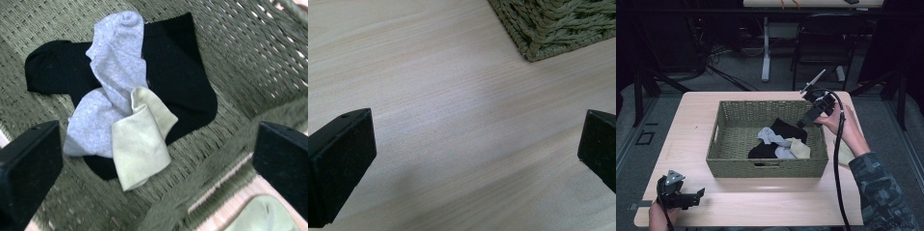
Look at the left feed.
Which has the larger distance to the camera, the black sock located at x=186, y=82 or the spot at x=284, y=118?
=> The black sock located at x=186, y=82.
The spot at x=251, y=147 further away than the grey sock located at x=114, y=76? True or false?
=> False.
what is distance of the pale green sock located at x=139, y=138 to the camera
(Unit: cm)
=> 23.3 centimeters.
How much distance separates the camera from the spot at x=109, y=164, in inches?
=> 10.2 inches.
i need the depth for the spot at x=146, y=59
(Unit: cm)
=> 27.2 centimeters.
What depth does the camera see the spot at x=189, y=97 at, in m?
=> 0.264 meters.
